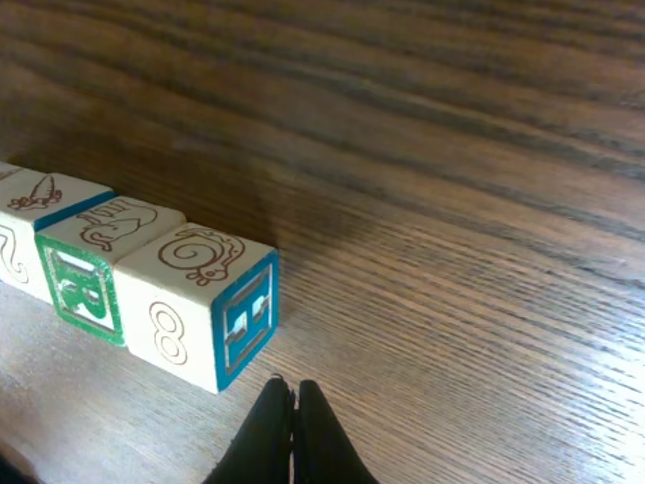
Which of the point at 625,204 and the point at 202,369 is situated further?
the point at 202,369

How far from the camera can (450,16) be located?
8.1cm

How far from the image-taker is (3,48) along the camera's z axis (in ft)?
0.440

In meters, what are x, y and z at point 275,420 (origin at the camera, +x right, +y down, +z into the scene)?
(-0.008, 0.029, 0.072)

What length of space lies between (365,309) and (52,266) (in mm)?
87

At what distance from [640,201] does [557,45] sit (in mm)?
31

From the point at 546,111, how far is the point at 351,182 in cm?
4.1

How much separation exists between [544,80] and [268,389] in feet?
0.248

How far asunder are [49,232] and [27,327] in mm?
128

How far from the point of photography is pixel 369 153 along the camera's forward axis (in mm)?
98

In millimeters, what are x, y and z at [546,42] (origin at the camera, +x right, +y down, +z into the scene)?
(38, -34, 77)

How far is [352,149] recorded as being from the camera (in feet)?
0.326

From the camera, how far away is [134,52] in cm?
11.3

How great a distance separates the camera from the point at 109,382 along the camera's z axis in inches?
7.69

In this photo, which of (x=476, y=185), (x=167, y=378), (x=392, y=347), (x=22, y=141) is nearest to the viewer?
(x=476, y=185)

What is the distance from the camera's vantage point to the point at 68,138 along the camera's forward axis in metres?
0.138

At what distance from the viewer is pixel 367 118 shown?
9.5cm

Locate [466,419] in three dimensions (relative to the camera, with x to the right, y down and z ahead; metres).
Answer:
(0.037, 0.046, 0.117)

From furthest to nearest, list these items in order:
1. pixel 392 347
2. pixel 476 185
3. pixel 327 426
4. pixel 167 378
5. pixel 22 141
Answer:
pixel 167 378 > pixel 22 141 > pixel 392 347 > pixel 476 185 > pixel 327 426

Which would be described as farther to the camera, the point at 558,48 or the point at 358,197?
the point at 358,197

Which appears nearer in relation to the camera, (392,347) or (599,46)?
(599,46)

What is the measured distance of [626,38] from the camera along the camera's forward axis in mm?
73
